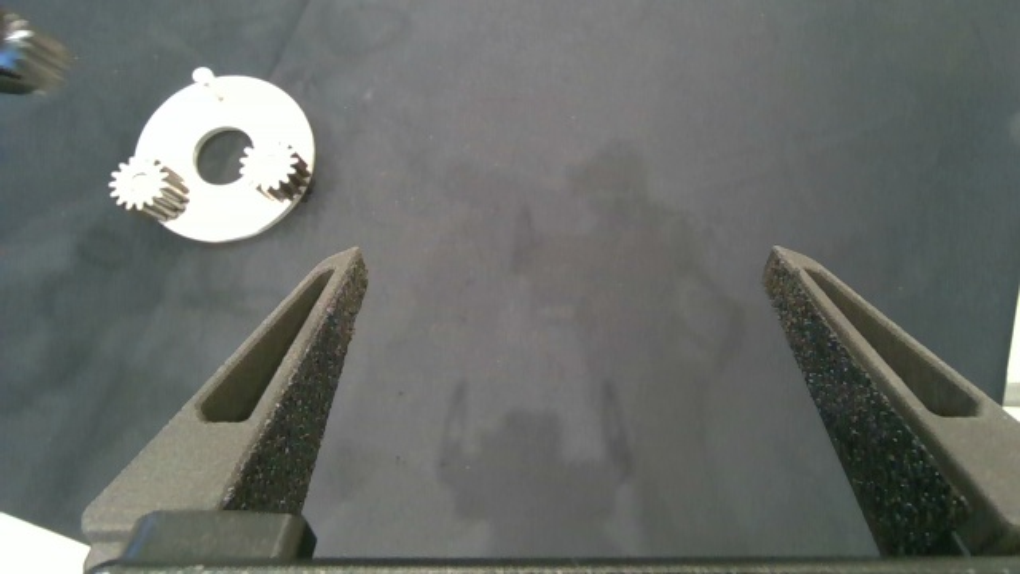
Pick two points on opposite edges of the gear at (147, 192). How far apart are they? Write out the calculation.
Actual size ≈ 4.0 cm
Edges: (141, 212), (159, 161)
Size in pixels = √((159 - 141)² + (212 - 161)²) = 54 px
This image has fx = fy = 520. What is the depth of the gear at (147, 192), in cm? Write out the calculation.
Distance = focal length · actual size / size in pixels = 520 · 4.0 / 54 = 38.5 cm
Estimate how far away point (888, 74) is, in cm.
42.7
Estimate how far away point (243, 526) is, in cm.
6.3
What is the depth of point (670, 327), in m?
0.38
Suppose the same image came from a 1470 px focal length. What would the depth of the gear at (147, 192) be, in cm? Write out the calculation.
Distance = focal length · actual size / size in pixels = 1470 · 4.0 / 54 = 108.9 cm
